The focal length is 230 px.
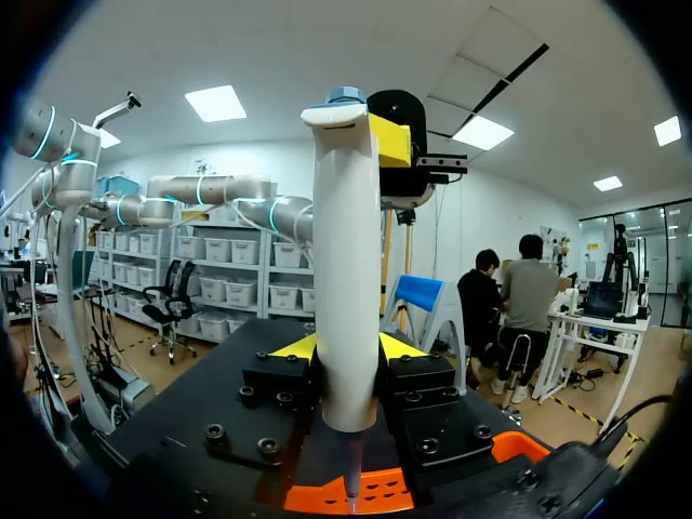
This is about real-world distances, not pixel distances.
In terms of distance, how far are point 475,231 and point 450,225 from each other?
452 millimetres

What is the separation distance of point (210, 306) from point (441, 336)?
9.924 ft

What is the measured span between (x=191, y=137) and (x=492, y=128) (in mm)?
3892

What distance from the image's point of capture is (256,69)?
1383 mm

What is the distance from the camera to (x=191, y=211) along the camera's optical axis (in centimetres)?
209.5

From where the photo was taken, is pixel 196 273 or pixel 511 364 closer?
pixel 511 364

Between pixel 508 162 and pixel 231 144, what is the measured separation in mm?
4044

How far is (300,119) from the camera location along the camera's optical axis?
227.1 cm

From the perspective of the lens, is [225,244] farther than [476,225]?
No

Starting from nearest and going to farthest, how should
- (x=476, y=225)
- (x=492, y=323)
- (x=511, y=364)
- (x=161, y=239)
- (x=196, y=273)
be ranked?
(x=511, y=364), (x=492, y=323), (x=161, y=239), (x=196, y=273), (x=476, y=225)

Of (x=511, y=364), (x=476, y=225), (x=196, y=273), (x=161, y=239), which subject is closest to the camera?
(x=511, y=364)

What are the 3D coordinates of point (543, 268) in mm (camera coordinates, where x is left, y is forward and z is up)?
(-1316, 1145, -102)

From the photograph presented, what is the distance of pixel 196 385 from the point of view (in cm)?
35.3

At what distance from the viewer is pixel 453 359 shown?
223.4 cm

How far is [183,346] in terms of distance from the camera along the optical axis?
1.837m

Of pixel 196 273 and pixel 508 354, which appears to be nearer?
pixel 508 354

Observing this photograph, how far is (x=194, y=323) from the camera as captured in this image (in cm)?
199.0

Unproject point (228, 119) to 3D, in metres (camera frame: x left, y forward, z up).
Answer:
(1.471, 2.118, 1.621)

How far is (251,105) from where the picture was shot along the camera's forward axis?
191.6cm

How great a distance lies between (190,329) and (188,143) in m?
2.625

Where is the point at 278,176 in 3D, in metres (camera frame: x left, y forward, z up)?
(0.921, 2.703, 0.984)

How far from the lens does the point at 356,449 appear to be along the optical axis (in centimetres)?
25.7

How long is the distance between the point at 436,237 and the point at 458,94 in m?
1.828
